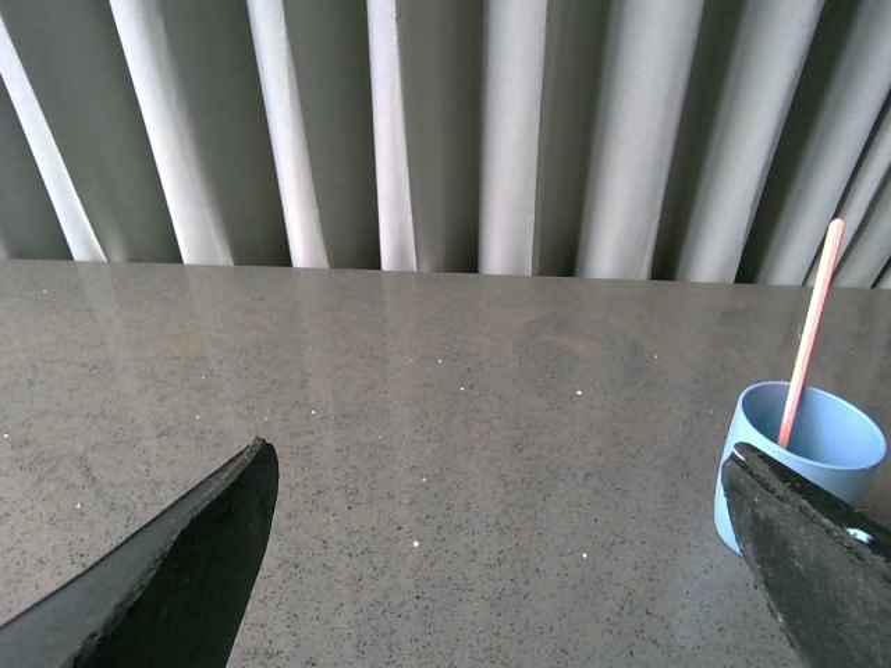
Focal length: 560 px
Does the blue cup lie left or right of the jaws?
It's right for the blue cup.
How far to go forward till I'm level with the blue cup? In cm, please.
About 19.0 centimeters, forward only.
